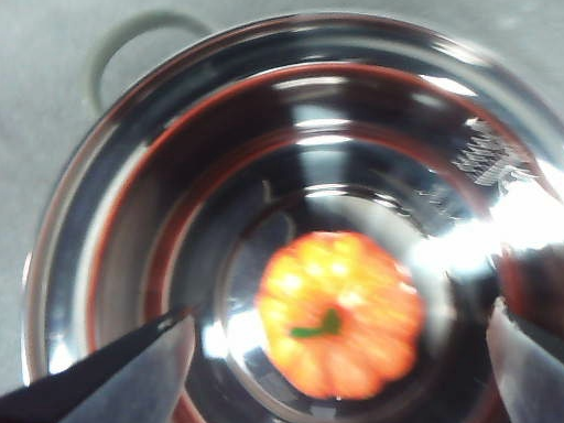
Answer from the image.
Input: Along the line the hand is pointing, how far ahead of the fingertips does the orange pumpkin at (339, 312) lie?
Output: Approx. 6.9 cm
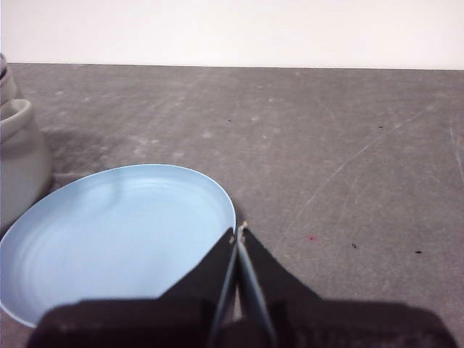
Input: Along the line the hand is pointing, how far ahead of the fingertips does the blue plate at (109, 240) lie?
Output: Approx. 14.7 cm
